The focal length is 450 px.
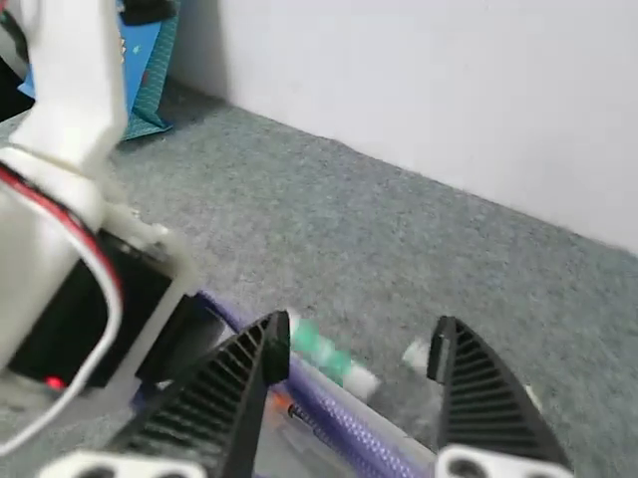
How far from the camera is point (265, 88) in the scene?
55.2cm

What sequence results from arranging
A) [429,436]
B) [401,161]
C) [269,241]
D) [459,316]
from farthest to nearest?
[401,161] > [269,241] > [459,316] > [429,436]

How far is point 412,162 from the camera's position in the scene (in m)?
0.50

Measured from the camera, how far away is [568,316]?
36.7 centimetres

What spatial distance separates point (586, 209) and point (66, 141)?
1.410 ft

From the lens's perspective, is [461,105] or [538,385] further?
[461,105]

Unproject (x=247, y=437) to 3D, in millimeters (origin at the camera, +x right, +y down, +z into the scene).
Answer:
(-16, 40, 90)

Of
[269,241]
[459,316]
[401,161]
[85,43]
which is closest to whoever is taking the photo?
[85,43]

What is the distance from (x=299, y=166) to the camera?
50.2 centimetres

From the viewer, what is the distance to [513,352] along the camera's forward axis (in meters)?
0.34

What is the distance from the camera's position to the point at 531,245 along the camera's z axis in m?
0.42

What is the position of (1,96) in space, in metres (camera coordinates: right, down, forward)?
(-0.502, -0.221, 0.686)

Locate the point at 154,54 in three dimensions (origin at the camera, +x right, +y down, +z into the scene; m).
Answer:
(-0.187, -0.199, 0.483)

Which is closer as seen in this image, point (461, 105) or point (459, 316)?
point (459, 316)

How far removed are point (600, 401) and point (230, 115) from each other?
19.28 inches

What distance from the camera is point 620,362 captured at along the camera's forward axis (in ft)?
1.11

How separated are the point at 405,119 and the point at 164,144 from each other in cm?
27.7

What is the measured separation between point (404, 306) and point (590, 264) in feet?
0.59

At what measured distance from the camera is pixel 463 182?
1.562 feet

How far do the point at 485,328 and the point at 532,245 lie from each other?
11.3cm

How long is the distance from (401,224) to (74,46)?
35.5cm

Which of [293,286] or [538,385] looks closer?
[538,385]

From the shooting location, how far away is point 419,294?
0.38m
